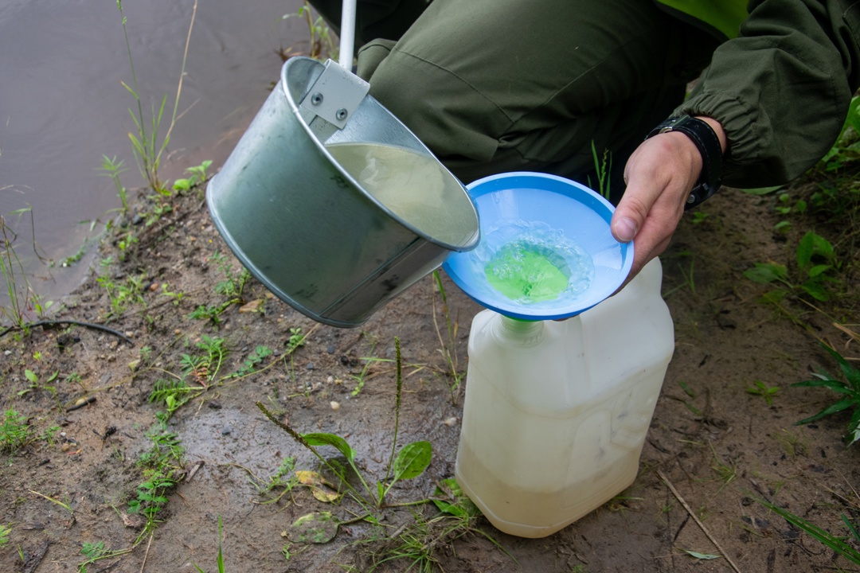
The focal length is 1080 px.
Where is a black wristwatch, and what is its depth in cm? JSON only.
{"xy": [705, 149], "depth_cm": 93.4}
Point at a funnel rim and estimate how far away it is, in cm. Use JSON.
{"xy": [560, 305], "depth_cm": 84.1}
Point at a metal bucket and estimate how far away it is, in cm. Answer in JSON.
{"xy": [328, 202], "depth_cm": 74.1}
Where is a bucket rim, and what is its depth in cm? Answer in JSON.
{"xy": [357, 186], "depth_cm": 72.5}
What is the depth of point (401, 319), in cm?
124.5
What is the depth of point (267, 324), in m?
1.232
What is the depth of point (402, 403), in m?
1.155
